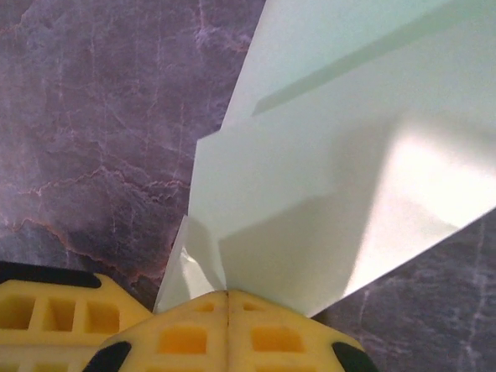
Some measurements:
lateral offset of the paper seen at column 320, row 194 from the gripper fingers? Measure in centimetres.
Right: 2.0 cm.

